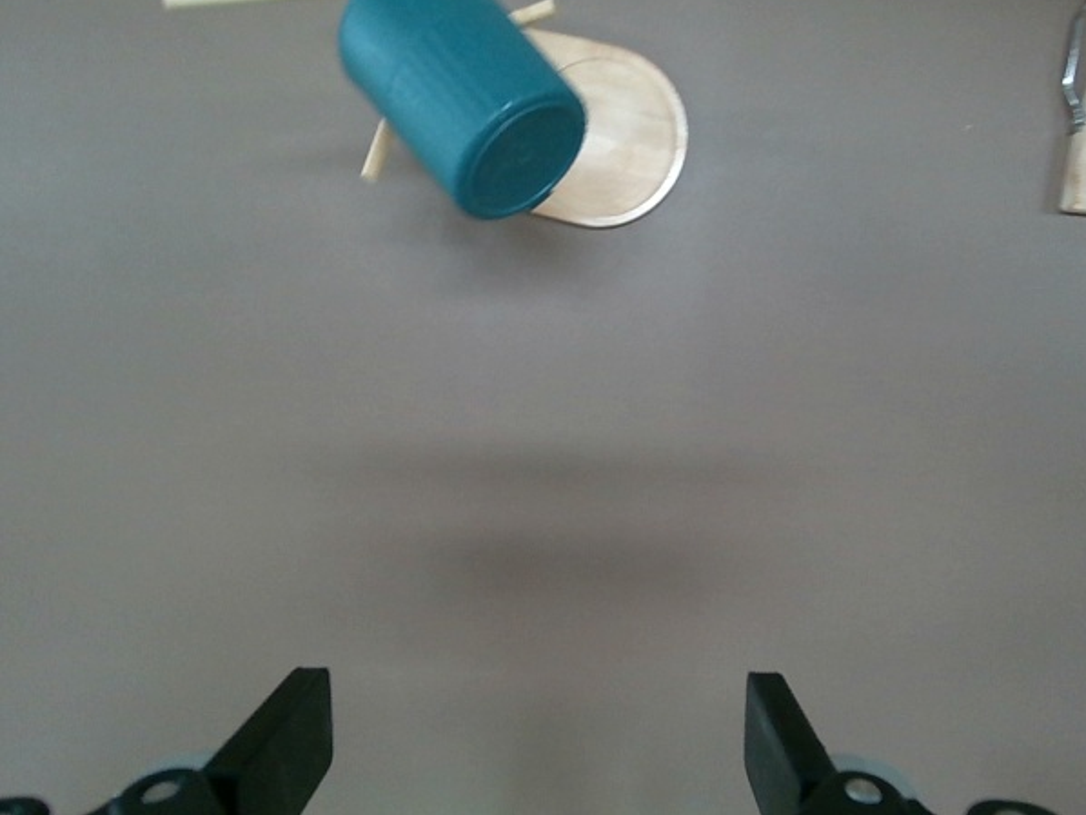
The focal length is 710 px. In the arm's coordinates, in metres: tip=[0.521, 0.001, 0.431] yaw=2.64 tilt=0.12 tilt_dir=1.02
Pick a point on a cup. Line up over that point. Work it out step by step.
Cup: at (464, 95)
Where the gripper would land: (577, 385)
Gap right in the picture ≈ -0.040 m
Gap up in the picture ≈ 0.169 m
Picture right, in the arm's axes = (cos(yaw), sin(yaw)) = (cos(2.64), sin(2.64)) = (-0.877, 0.481)
Picture up, in the arm's axes = (-sin(yaw), cos(yaw)) = (-0.481, -0.877)
Move = gap right · picture right + gap up · picture up = -0.040 · (-0.877, 0.481) + 0.169 · (-0.481, -0.877) = (-0.046, -0.167) m
New position = tip + move = (0.521, 0.001) + (-0.046, -0.167) = (0.475, -0.166) m
Length of the move = √((-0.046)² + (-0.167)²) = 0.173 m
Lined up already (within 0.02 m)? 0.173 ≥ 0.02, so no
